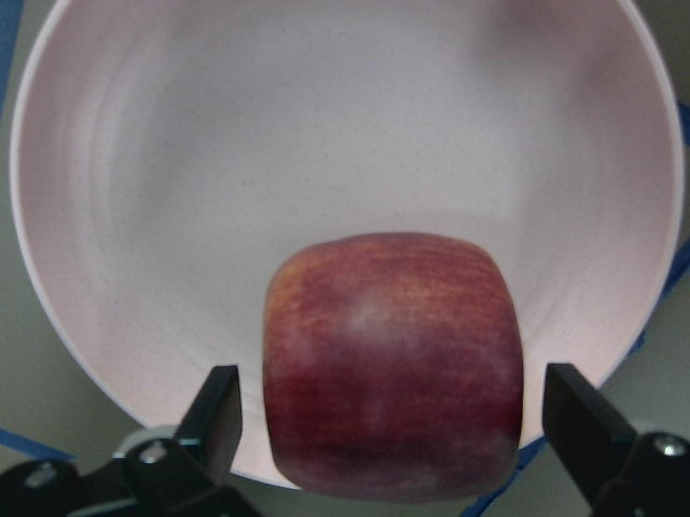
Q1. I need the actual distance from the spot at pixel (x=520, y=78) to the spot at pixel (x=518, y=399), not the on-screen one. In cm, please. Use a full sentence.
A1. Measured in 3D, the distance from the spot at pixel (x=520, y=78) to the spot at pixel (x=518, y=399) is 9.0cm.

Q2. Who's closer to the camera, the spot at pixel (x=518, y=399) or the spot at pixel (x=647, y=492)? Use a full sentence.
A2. Depth-wise, of the spot at pixel (x=518, y=399) and the spot at pixel (x=647, y=492), the nearer is the spot at pixel (x=647, y=492).

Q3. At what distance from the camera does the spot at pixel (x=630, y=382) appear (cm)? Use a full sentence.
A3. The spot at pixel (x=630, y=382) appears at a camera distance of 19.7cm.

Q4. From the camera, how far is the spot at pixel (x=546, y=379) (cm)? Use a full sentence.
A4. Looking through the camera, the spot at pixel (x=546, y=379) is about 14.3cm away.

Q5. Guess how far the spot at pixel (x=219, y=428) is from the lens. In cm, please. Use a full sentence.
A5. The scene depth at the spot at pixel (x=219, y=428) is 12.2cm.

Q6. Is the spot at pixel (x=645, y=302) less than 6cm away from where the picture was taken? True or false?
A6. false

